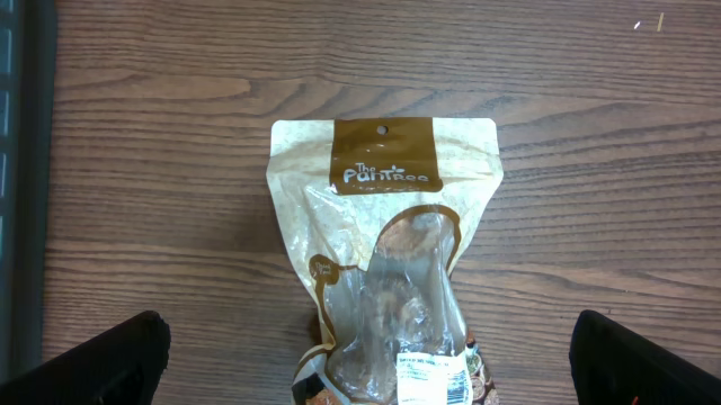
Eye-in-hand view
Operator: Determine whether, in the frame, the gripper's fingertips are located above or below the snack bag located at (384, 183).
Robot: below
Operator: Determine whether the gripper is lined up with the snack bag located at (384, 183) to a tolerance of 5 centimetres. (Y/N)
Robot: Y
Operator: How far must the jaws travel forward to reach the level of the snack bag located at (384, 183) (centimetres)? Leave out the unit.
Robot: 13.9
